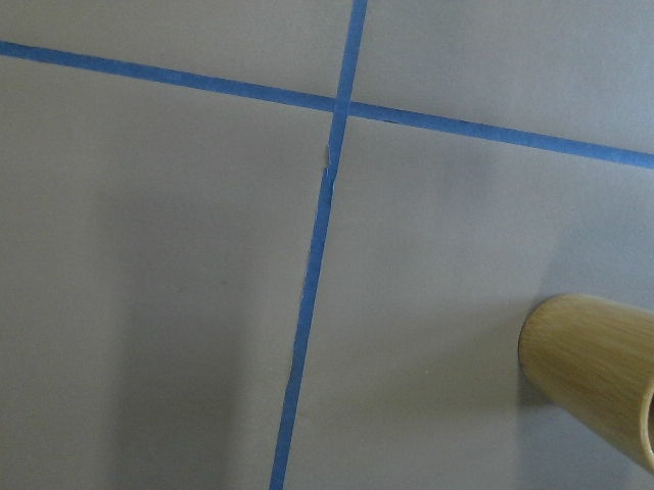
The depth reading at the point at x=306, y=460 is fourteen inches.
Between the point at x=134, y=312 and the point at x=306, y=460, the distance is seven inches.
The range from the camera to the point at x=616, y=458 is fourteen inches.
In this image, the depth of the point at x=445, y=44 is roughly thirteen inches.
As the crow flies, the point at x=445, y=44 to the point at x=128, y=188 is ten inches.
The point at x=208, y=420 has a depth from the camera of fourteen inches.
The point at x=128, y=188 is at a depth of thirteen inches.
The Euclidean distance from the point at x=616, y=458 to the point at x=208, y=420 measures twelve inches.
